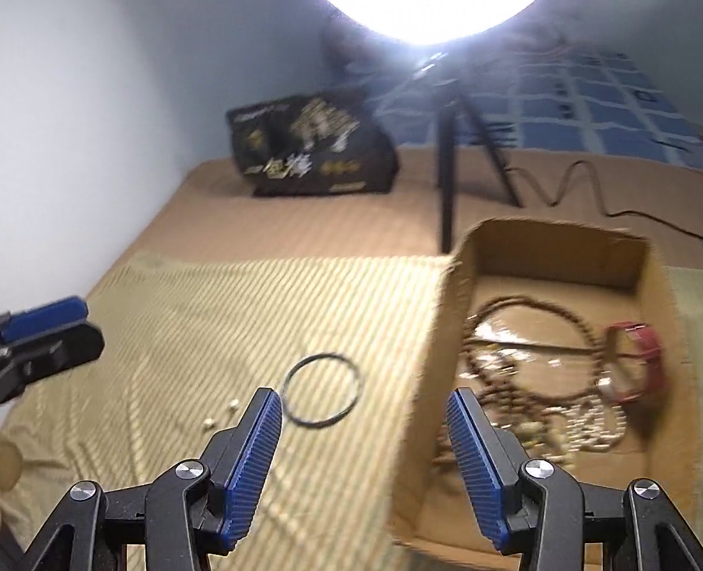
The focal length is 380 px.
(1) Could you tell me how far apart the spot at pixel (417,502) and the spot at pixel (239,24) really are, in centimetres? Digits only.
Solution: 98.6
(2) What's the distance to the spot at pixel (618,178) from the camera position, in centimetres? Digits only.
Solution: 40.6
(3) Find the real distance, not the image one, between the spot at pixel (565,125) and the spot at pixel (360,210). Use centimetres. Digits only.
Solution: 43.2
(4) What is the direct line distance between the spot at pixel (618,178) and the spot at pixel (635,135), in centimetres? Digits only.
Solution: 21.9
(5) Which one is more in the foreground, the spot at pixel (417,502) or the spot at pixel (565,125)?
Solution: spot at pixel (417,502)
